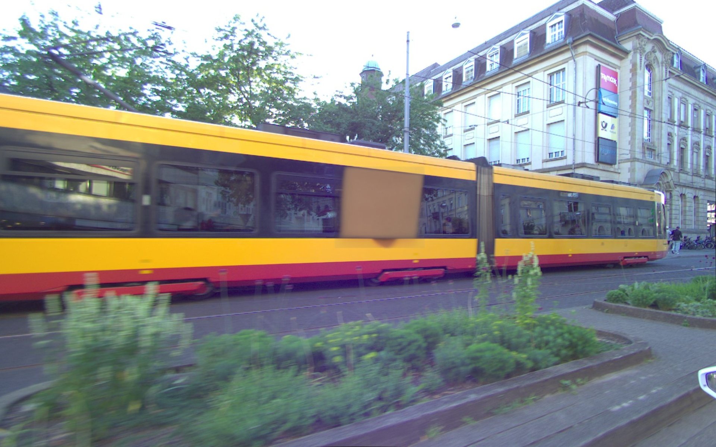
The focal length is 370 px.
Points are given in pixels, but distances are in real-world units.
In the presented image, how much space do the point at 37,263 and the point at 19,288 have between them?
421mm

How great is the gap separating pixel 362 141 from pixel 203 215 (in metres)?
3.82

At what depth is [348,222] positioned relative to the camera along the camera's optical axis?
8229mm

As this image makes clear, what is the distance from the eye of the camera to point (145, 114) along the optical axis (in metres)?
6.38

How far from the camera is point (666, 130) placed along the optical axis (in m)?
36.8

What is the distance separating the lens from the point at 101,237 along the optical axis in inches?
236

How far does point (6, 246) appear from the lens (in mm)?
5417

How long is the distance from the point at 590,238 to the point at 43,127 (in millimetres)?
15630

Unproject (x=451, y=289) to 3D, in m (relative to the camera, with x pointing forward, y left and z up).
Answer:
(8.19, -2.03, -1.37)

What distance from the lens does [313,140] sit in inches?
313

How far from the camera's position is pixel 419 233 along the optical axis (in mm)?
9403

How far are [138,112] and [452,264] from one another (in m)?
9.15

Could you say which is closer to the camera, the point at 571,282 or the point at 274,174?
the point at 274,174

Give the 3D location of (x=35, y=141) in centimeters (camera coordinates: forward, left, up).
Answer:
(559, 495, 123)

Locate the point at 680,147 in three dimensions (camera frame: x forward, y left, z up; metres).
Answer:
(39.13, -34.12, 8.07)

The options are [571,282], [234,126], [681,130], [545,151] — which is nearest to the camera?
[234,126]

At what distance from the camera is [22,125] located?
5444 millimetres

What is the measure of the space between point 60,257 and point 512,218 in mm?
11085

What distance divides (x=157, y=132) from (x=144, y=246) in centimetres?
192

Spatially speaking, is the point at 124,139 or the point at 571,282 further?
the point at 571,282

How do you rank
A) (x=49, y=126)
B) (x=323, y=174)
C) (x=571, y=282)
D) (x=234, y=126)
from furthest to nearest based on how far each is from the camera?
(x=571, y=282) → (x=323, y=174) → (x=234, y=126) → (x=49, y=126)

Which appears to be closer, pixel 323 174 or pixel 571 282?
pixel 323 174

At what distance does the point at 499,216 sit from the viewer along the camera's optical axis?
11.1 meters
